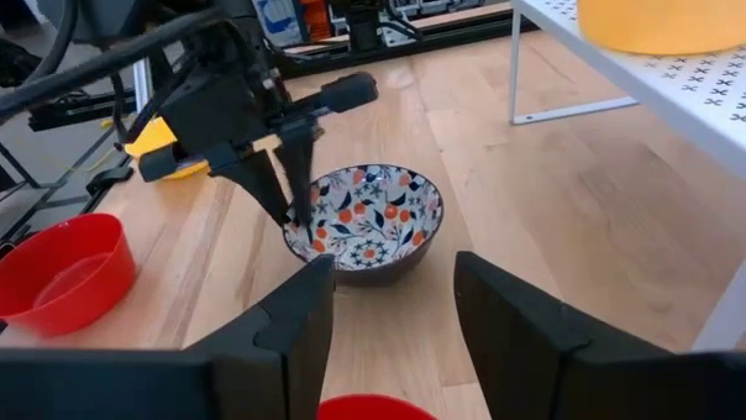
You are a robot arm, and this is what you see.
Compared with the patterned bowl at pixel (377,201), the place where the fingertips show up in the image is lower.
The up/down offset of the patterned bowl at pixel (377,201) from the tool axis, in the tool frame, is 2.6 inches down.
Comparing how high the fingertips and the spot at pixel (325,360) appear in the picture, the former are higher.
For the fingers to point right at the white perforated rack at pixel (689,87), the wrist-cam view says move up.
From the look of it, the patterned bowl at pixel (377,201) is 13.5 inches from the camera.
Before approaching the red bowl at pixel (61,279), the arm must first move 11.6 inches left and 6.0 inches down.
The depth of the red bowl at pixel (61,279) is 15.2 inches.
